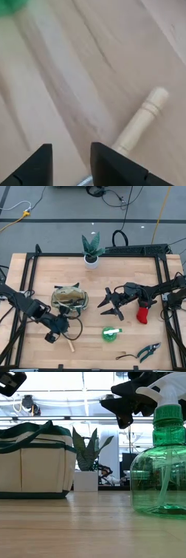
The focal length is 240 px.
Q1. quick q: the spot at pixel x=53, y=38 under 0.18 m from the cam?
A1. no

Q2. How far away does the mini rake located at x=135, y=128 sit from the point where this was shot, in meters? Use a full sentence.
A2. Measured from the camera, the mini rake located at x=135, y=128 is 0.238 m away.

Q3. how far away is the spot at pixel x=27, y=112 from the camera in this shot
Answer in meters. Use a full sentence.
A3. The distance between the lens and the spot at pixel x=27, y=112 is 0.239 m.

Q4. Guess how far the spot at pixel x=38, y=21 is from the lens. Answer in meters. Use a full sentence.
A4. The estimated depth of the spot at pixel x=38, y=21 from the camera is 0.273 m.

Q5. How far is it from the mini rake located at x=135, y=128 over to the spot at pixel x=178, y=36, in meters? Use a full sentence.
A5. Measured point to point, the mini rake located at x=135, y=128 and the spot at pixel x=178, y=36 are 0.113 m apart.

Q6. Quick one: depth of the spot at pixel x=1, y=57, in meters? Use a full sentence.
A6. The camera is separated from the spot at pixel x=1, y=57 by 0.256 m.

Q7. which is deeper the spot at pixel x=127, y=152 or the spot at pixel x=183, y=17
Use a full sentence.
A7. Comparing the spot at pixel x=183, y=17 and the spot at pixel x=127, y=152, the more distant object is the spot at pixel x=183, y=17.

